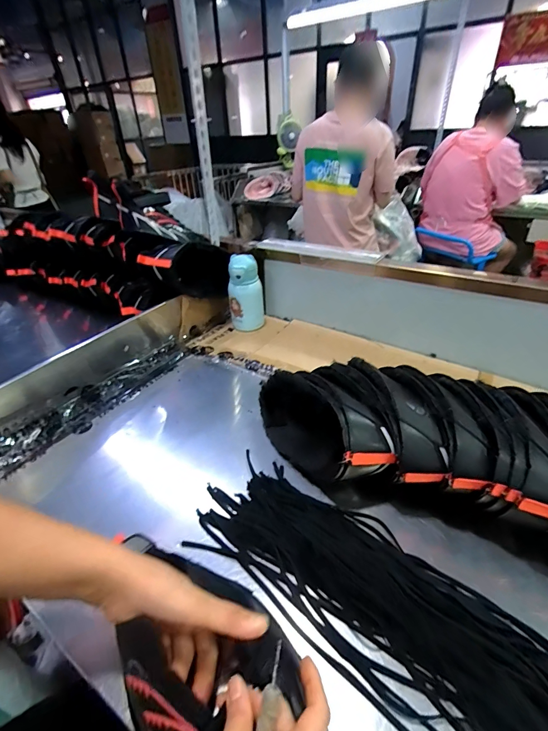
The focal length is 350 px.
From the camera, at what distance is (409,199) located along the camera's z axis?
80.09 inches

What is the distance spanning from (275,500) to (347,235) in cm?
128.8

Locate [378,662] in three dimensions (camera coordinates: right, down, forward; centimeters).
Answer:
(9.9, 27.9, 33.0)

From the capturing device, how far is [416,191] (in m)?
2.082

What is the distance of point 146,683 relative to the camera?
0.284 m

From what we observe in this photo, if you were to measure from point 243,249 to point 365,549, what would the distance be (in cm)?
67.0

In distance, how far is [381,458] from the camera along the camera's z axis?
1.376 feet

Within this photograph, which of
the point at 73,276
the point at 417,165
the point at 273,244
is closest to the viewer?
the point at 273,244

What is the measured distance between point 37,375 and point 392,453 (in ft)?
1.827

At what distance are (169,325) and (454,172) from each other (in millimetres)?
1686

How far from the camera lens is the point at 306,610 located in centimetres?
37.1

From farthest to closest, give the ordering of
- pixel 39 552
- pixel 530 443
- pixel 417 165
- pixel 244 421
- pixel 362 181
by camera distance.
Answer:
pixel 417 165 → pixel 362 181 → pixel 244 421 → pixel 530 443 → pixel 39 552

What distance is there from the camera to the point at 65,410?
2.060 feet

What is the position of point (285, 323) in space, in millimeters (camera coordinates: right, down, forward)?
(29, -102, 847)

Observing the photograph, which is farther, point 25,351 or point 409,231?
point 409,231

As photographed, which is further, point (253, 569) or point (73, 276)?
point (73, 276)

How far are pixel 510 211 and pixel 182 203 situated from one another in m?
1.910

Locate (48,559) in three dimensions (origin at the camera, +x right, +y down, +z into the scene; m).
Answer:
(-0.178, 0.153, 0.276)

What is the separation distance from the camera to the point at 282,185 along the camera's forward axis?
7.748 feet

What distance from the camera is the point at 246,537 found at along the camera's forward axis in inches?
16.47

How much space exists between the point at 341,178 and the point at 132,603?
1486 millimetres

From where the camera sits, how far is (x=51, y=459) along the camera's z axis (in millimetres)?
548
